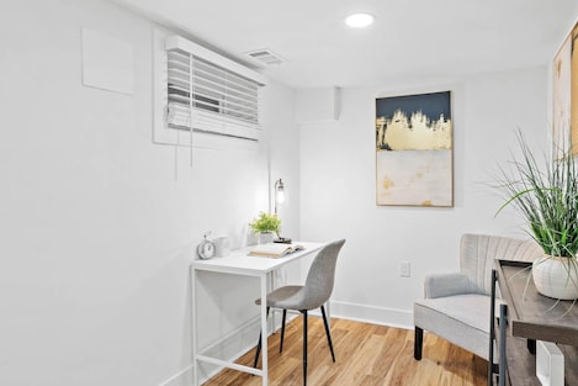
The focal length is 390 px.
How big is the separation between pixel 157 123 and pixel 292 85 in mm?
1712

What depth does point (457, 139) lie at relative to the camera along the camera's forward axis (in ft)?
10.5

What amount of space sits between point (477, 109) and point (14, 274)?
3188 millimetres

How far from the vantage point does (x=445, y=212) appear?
3276 millimetres

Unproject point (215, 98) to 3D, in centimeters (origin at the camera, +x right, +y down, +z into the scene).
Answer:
(-49, -64, 265)

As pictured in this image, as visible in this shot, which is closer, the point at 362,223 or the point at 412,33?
the point at 412,33

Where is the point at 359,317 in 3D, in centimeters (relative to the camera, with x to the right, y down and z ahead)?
(67, 117, 367)

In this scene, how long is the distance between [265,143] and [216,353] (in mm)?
1644

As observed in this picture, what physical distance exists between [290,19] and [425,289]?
2.11m

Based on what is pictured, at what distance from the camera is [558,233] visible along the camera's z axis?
128 centimetres

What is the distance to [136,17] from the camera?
2.13 metres

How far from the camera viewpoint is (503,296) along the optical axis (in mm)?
1381

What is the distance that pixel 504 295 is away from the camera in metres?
1.39

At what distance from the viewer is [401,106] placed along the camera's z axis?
3.41 m

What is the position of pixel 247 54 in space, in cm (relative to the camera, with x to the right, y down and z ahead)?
(-29, -96, 275)

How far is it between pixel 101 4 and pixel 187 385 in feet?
7.13

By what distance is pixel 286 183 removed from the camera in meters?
3.64

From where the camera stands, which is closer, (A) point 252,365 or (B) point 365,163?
(A) point 252,365

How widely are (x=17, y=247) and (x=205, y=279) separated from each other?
3.87ft

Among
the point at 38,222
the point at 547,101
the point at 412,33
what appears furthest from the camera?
the point at 547,101

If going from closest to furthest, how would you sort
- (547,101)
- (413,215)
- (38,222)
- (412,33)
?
(38,222)
(412,33)
(547,101)
(413,215)

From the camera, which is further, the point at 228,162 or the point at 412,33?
the point at 228,162

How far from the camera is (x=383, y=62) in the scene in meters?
2.85
